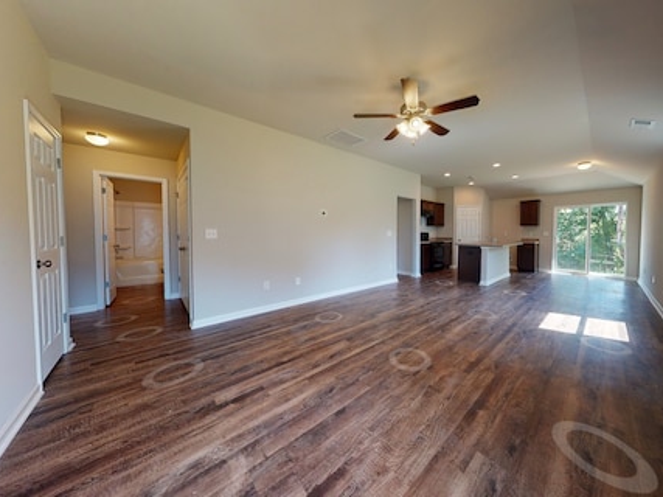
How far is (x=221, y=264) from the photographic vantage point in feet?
13.2

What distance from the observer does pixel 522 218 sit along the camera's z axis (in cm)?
835

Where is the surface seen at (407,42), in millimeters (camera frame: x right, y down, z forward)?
(613, -1583, 2275)

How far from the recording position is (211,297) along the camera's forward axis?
3.95 meters

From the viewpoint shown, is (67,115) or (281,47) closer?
(281,47)

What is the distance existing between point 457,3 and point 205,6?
1.64 metres

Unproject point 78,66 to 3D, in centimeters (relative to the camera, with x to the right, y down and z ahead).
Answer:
(-225, -166, 305)

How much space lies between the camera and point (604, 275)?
7.07m

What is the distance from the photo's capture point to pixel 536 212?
26.7 ft

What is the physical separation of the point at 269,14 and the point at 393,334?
3063 millimetres

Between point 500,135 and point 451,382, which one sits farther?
point 500,135

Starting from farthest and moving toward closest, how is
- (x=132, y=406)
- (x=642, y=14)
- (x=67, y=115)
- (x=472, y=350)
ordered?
(x=67, y=115) > (x=472, y=350) > (x=132, y=406) > (x=642, y=14)

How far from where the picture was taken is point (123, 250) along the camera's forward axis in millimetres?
7416

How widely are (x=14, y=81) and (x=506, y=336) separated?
15.2ft

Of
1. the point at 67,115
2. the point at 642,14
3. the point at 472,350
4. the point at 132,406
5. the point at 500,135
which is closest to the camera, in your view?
the point at 642,14

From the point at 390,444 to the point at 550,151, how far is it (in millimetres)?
5352

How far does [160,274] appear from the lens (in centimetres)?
733

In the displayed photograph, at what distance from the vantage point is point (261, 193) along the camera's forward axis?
171 inches

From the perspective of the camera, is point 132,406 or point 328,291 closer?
point 132,406

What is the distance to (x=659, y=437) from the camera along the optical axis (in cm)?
150

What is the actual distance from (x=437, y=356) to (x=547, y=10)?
2752mm

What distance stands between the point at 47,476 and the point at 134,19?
9.14 ft

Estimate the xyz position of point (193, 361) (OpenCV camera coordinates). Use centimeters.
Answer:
(-119, 101, 288)
